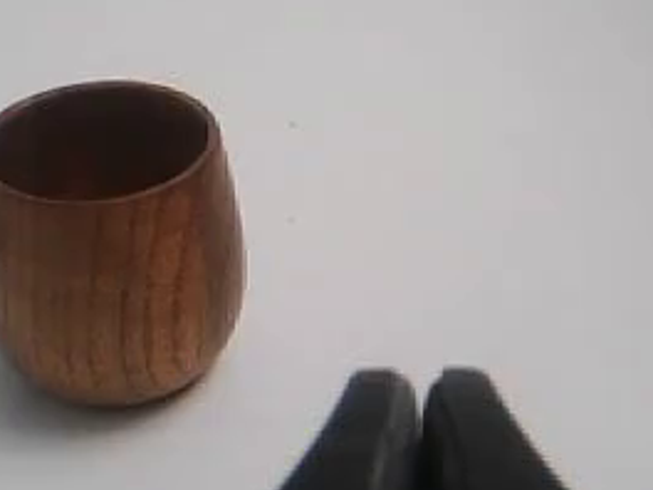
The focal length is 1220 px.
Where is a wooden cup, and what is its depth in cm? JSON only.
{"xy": [107, 243], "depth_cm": 31.6}
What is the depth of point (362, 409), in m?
0.114
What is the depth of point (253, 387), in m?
0.372
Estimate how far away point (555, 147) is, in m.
0.491
